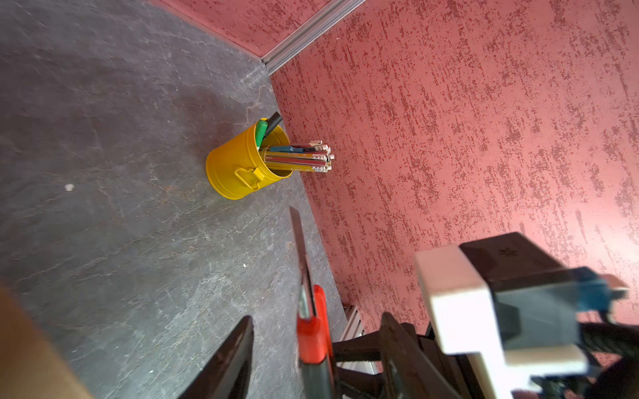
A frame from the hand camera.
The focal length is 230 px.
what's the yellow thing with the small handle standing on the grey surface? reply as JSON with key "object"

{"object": "cup holding pens and pencils"}

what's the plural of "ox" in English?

Oxen.

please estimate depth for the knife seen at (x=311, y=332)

10.0 centimeters.

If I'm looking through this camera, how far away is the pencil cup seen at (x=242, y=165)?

33.1 centimeters.

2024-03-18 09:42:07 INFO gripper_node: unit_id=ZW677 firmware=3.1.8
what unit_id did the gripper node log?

The logged unit_id is ZW677.

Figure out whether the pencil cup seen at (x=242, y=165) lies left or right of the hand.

Left.

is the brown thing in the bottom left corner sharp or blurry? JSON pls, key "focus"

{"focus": "blurry"}

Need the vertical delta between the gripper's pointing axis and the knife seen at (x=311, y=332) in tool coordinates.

0.7 centimeters down.

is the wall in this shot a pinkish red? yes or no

Yes, pinkish red.

